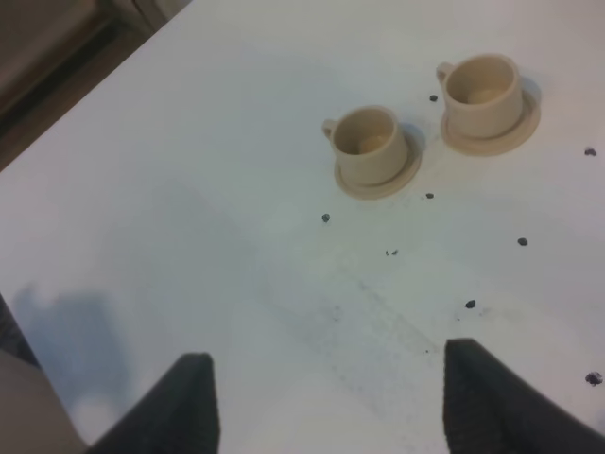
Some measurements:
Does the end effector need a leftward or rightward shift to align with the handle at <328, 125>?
right

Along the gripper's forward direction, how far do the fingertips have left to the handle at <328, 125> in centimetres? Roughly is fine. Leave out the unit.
36

